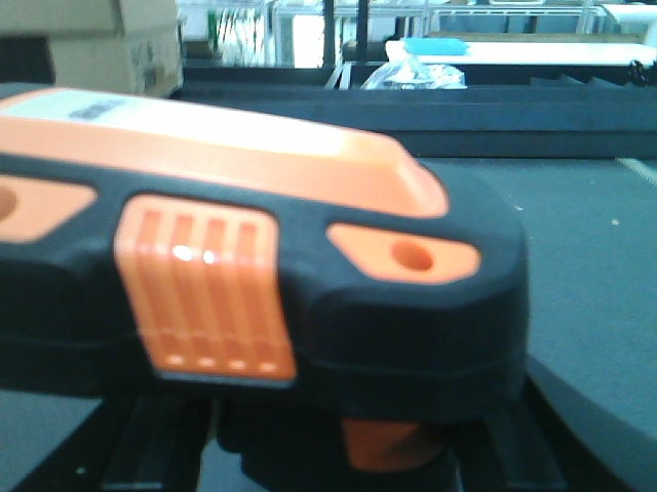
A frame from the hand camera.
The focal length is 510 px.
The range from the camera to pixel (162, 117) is 8.9 centimetres.
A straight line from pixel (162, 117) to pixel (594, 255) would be 48.4 centimetres long.
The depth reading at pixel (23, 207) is 6.4 centimetres.
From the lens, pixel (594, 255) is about 48.3 centimetres away.
